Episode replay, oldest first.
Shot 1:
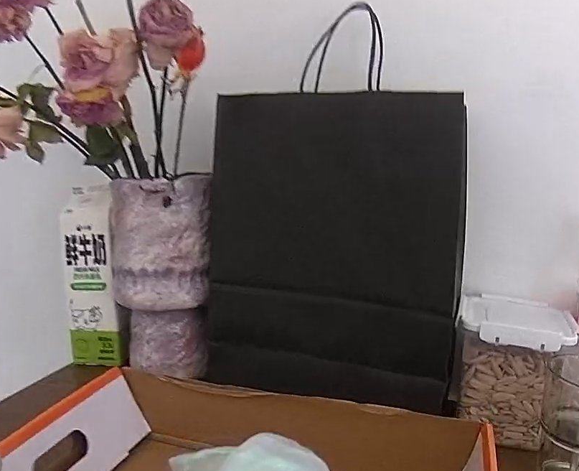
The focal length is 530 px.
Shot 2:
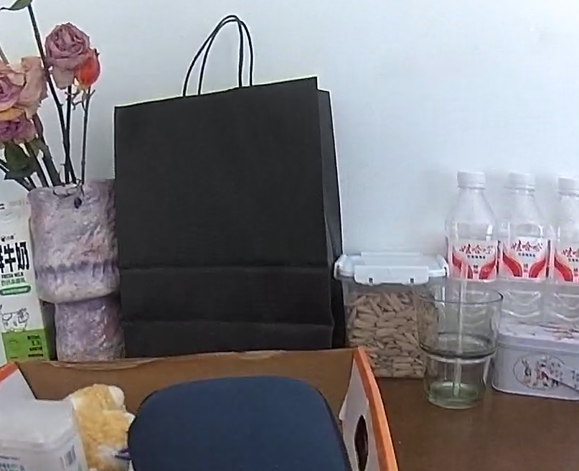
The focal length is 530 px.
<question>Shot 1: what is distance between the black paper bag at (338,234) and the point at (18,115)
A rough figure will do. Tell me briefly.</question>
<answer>Roughly 37 cm in a straight line.</answer>
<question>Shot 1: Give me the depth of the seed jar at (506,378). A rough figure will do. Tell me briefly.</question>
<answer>Approximately 46 cm.</answer>
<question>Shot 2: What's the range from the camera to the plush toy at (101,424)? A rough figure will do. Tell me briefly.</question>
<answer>36 cm, roughly.</answer>
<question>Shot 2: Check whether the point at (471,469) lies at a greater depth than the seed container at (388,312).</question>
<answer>nope</answer>
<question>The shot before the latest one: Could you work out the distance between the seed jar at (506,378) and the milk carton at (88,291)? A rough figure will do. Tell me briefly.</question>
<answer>They're about 50 cm apart.</answer>
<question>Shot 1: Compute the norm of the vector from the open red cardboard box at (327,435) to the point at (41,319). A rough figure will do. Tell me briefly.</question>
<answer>Around 63 cm, point to point.</answer>
